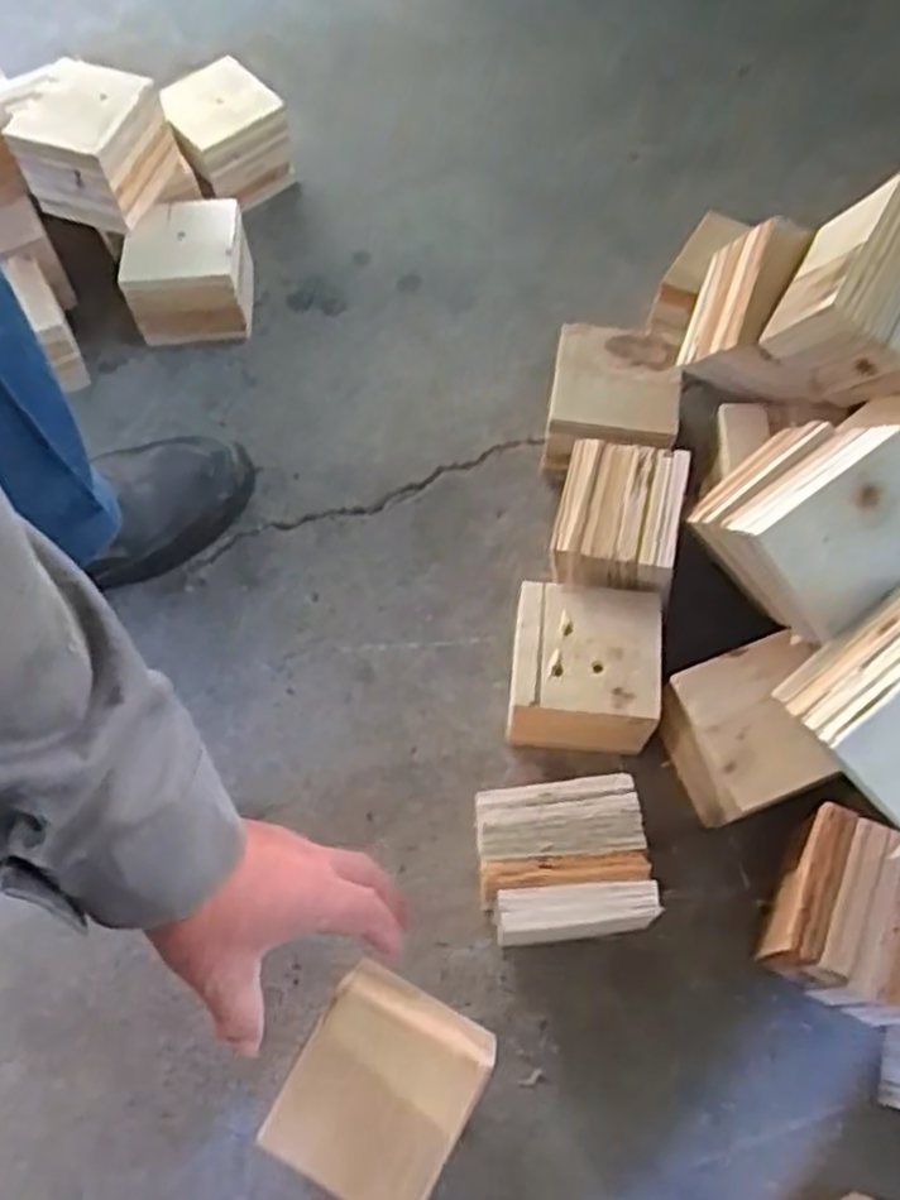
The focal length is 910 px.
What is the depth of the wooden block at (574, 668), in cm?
62.3
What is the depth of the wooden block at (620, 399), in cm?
71.4
